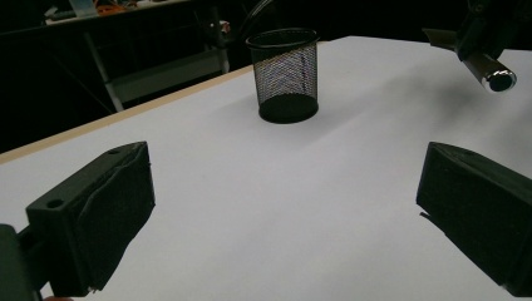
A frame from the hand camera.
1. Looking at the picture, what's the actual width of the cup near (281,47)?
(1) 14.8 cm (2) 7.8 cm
2
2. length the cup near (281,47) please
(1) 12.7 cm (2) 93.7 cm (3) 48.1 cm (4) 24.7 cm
1
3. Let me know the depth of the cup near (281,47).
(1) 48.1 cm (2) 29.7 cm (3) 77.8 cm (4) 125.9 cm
2
